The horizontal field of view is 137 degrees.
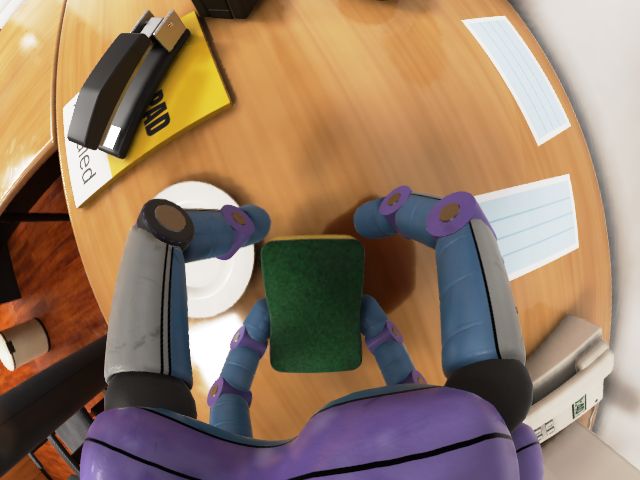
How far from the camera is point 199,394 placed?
0.232m

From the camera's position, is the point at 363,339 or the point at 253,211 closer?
the point at 253,211

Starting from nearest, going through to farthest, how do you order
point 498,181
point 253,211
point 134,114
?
point 253,211, point 134,114, point 498,181

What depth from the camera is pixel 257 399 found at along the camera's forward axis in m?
0.233

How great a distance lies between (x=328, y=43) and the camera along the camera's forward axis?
212 mm

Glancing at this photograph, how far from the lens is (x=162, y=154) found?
0.216 meters

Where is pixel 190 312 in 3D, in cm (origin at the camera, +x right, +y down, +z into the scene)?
(-11.5, 6.4, 21.2)

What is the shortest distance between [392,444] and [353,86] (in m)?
0.253

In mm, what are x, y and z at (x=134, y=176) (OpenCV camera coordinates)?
(-185, -63, 217)

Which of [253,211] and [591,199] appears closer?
[253,211]

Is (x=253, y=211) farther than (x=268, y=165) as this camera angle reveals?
No

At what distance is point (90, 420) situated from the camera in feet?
1.924

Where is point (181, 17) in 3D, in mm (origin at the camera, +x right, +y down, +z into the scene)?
(-162, -260, 205)

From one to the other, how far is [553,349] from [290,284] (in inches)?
12.49

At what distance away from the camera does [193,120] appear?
205 millimetres

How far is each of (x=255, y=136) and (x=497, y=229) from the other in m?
0.247

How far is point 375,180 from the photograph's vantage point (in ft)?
0.726

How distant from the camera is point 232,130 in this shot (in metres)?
0.216

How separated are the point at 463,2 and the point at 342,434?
414 millimetres

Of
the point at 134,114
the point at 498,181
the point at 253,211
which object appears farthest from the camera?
the point at 498,181

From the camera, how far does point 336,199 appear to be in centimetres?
22.2

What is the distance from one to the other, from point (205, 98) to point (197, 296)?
17.8 centimetres

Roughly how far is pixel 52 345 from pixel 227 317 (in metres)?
1.935
